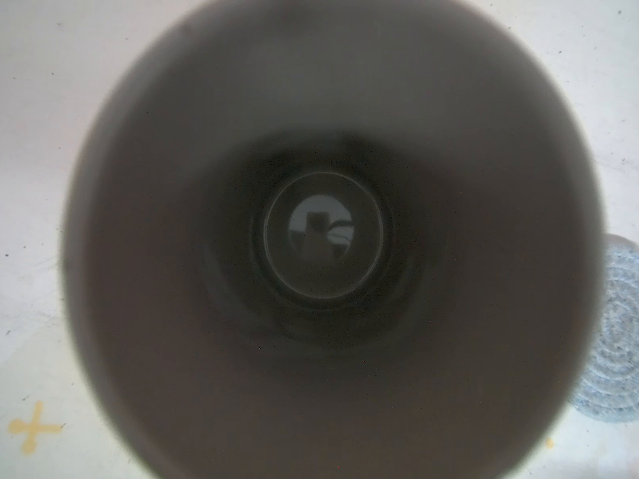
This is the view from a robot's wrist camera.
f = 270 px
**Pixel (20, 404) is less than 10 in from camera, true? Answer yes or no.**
Yes

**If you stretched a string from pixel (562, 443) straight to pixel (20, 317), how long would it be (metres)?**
0.323

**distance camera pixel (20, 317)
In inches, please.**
5.9

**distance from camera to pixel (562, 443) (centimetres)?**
17.0

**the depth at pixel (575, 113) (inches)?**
7.1

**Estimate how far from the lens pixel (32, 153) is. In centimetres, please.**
15.2

